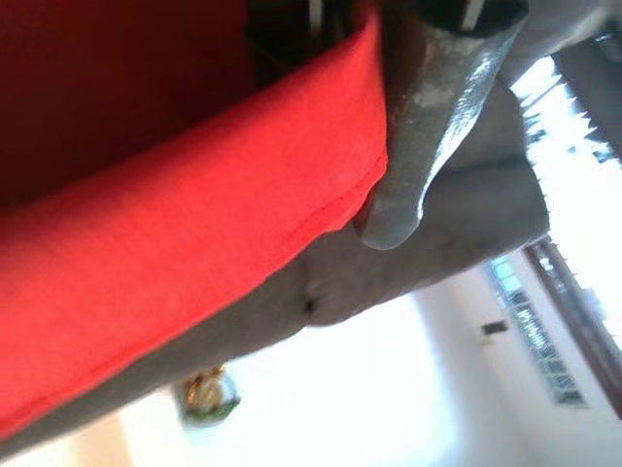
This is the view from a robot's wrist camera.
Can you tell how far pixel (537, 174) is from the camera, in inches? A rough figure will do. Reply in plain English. Measured from the camera, pixel (537, 174) is 38 inches away.
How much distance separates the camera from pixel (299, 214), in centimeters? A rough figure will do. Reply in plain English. The range from the camera to pixel (299, 214) is 6 centimeters.
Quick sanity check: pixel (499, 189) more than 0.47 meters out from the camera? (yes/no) Yes
